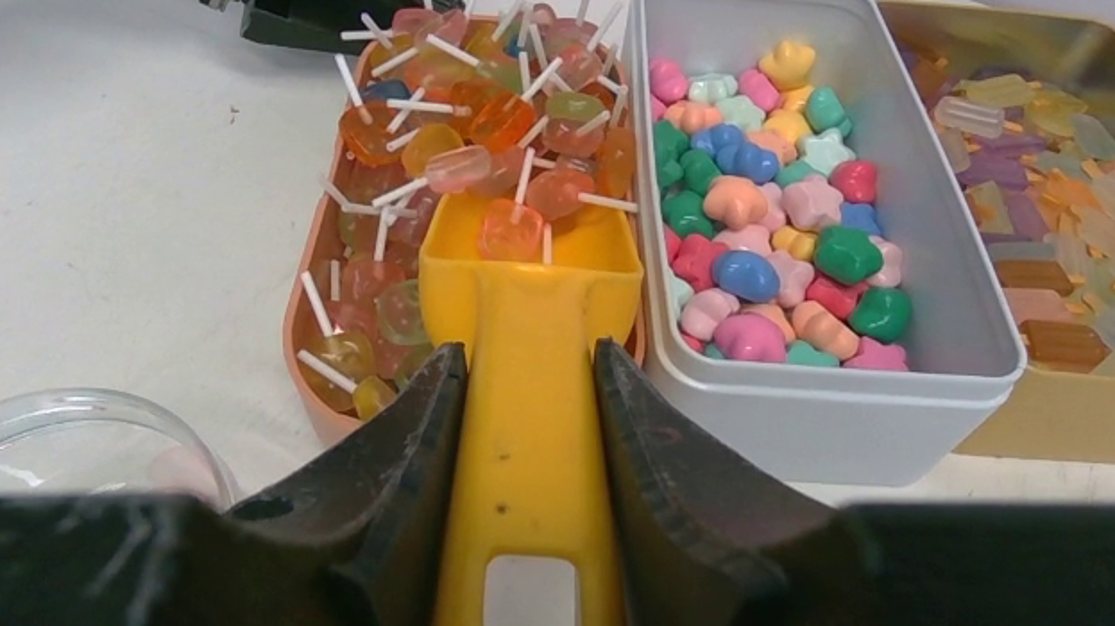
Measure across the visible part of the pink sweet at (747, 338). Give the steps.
Real size ≈ 2.2 cm
Opposite edges: (713, 338), (783, 338)
Size in pixels = 783 − 713 = 70 px
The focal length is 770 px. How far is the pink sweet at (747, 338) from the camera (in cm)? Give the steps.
Depth = focal length × real size ÷ size in pixels = 770 × 2.2 ÷ 70 = 24.2 cm
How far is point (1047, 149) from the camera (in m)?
0.320
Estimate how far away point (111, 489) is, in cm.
22.5
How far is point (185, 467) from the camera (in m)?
0.230
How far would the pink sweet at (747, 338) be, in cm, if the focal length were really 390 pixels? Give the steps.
Depth = focal length × real size ÷ size in pixels = 390 × 2.2 ÷ 70 = 12.3 cm
